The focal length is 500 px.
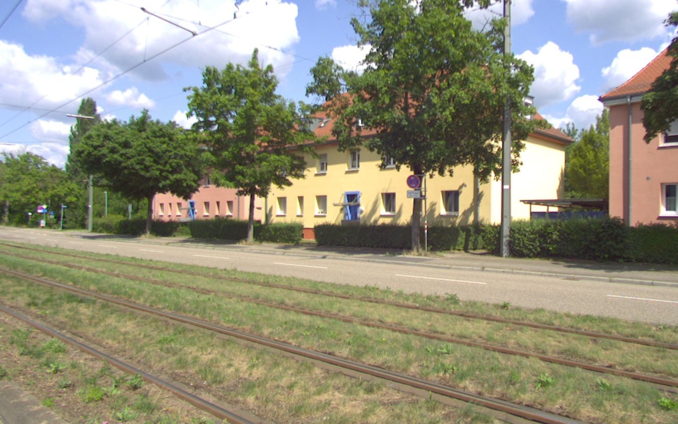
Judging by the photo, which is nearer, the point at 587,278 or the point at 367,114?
the point at 587,278

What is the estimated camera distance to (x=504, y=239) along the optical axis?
805 inches

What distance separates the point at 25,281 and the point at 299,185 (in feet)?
81.9

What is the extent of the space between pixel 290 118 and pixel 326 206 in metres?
7.17

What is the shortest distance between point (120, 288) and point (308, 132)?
2081 centimetres

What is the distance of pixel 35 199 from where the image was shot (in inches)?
2997

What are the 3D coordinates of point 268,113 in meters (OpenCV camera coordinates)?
(-4.16, -5.67, 29.96)

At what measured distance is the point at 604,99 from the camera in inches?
842

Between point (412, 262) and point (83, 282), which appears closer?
point (83, 282)

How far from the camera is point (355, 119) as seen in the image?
2321 centimetres

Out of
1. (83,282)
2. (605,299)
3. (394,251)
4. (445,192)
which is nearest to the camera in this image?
(605,299)

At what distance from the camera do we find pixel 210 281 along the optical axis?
39.8 ft

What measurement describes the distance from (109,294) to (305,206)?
26.4m

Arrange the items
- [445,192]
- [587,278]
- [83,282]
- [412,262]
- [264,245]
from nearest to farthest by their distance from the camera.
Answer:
[83,282]
[587,278]
[412,262]
[445,192]
[264,245]

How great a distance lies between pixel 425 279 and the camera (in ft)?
48.2

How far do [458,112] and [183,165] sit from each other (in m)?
25.8

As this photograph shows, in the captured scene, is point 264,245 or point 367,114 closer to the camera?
point 367,114

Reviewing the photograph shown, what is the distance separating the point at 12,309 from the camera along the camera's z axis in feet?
27.6

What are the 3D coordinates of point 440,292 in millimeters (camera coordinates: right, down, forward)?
(2304, 1761, 11161)

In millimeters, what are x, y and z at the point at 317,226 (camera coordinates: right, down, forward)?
(-1462, 977, 35356)

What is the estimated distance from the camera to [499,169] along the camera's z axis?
2173cm

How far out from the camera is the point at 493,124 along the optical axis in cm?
2221

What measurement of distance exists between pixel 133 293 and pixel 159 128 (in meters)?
35.0
